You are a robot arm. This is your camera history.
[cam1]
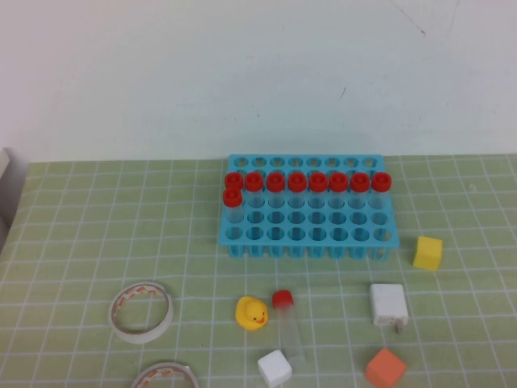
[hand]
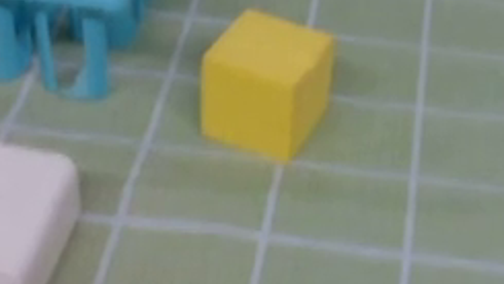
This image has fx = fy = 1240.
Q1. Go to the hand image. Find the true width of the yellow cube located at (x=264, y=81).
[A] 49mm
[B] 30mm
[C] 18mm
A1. A

